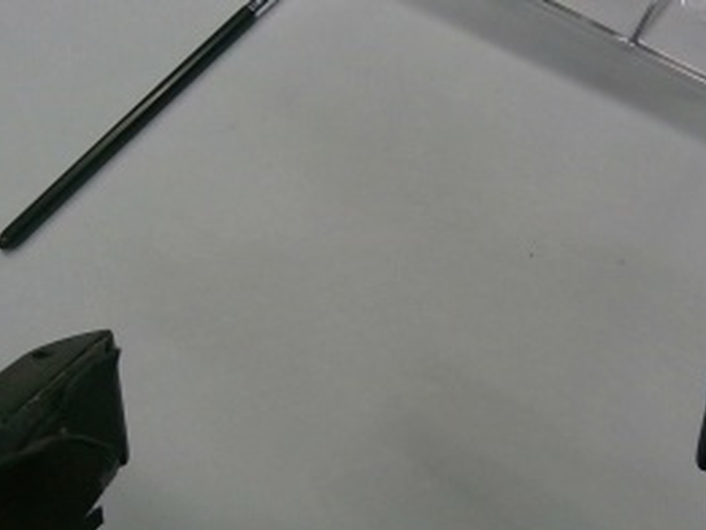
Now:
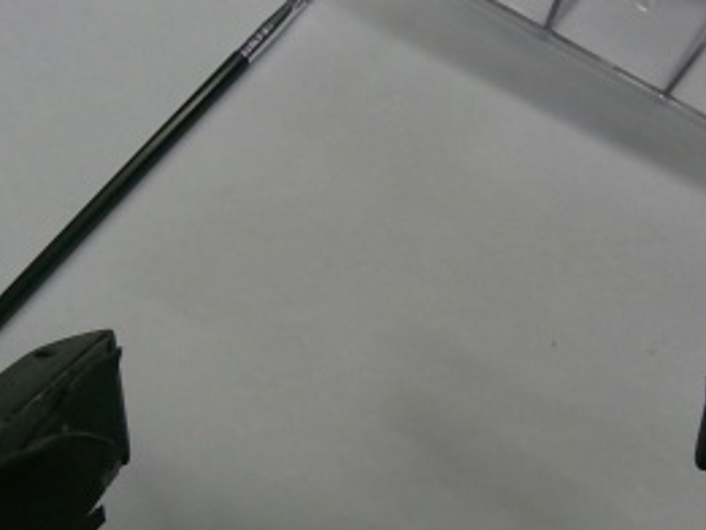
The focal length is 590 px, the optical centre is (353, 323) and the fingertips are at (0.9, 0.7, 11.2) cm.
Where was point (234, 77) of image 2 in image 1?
[241, 30]
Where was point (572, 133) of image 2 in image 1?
[548, 76]
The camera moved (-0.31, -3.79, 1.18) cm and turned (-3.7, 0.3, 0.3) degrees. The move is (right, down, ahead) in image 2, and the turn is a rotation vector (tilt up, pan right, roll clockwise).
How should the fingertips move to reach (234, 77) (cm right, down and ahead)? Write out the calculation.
Match in image 1: (241, 30)
Lens distortion: small
Without the rotation = (241, 30) rotated by (3.7, -0.3, -0.3) degrees = (232, -19)
Shift in y = -19 - 77 = -96 px
Pixels from centre = -19 - 323 = -342 px
Depth = (focal length * move down - pixels from centre * move ahead) / shift = (590 * (-3.79) - (-342) * 1.18) / (-96) = (-2236.1 - (-403.56)) / (-96) = -1832.54 / (-96) = 19.1 cm
Right of the camera = (x - centre x) * depth / focal length = (234 - 353) * 19.1 / 590 = -3.9 cm
Down from the camera = (y - centre y) * depth / focal length = (77 - 323) * 19.1 / 590 = -8.0 cm
From the fingertips = (right, down, depth) - fingertips = (-3.9, -8.0, 19.1) - (0.9, 0.7, 11.2) = (-4.8, -8.7, 7.9) cm
Would closing now pinch that exact spot? no
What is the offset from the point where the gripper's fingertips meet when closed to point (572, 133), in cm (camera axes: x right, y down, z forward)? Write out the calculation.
Match in image 1: (548, 76)
Lens distortion: small
Without the rotation = (548, 76) rotated by (3.7, -0.3, -0.3) degrees = (549, 29)
Shift in y = 29 - 133 = -104 px
Pixels from centre = 29 - 323 = -294 px
Depth = (focal length * move down - pixels from centre * move ahead) / shift = (590 * (-3.79) - (-294) * 1.18) / (-104) = (-2236.1 - (-346.92)) / (-104) = -1889.18 / (-104) = 18.2 cm
Right of the camera = (x - centre x) * depth / focal length = (572 - 353) * 18.2 / 590 = 6.8 cm
Down from the camera = (y - centre y) * depth / focal length = (133 - 323) * 18.2 / 590 = -5.9 cm
From the fingertips = (right, down, depth) - fingertips = (6.8, -5.9, 18.2) - (0.9, 0.7, 11.2) = (5.9, -6.6, 7.0) cm
Would closing now pinch that exact spot? no
